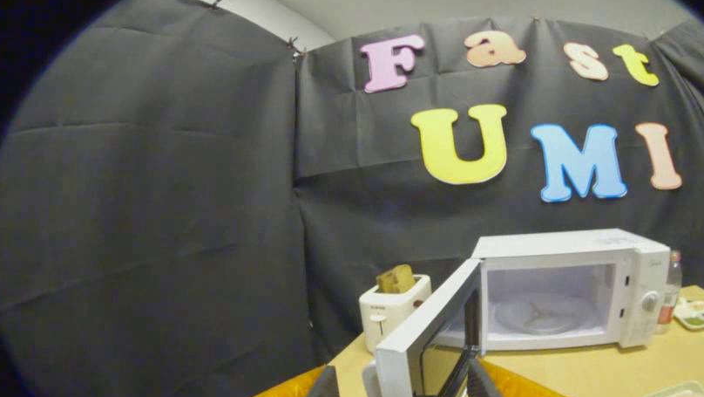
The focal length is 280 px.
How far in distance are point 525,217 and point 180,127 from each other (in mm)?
1205

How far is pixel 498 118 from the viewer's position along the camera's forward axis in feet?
2.94

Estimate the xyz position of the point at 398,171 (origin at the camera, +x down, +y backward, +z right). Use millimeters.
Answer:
(-114, -1003, 166)

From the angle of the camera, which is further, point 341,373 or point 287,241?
point 287,241

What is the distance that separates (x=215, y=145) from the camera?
861 millimetres

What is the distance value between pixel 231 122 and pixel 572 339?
1.25 meters

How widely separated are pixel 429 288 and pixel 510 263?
0.31m

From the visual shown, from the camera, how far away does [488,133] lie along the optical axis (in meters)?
0.91

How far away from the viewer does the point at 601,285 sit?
0.40 m

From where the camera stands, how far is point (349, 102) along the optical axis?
1155mm

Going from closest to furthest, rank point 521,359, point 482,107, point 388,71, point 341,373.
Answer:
1. point 521,359
2. point 341,373
3. point 482,107
4. point 388,71

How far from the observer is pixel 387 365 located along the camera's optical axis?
19.8 centimetres

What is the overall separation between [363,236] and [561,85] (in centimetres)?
107.9

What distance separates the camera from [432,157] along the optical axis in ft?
3.19

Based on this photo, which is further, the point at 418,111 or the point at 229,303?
the point at 418,111

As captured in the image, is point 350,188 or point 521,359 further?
point 350,188

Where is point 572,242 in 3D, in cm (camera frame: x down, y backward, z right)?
(9.1, -48.0, 49.4)

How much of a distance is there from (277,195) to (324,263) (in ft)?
1.13

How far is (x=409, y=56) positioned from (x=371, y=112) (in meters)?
0.38

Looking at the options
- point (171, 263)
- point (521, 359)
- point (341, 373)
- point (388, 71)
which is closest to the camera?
point (521, 359)

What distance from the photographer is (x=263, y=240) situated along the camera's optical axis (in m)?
0.94

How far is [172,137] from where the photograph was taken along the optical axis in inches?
28.89

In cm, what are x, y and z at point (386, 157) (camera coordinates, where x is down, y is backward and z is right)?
(-17.8, -104.0, 12.5)
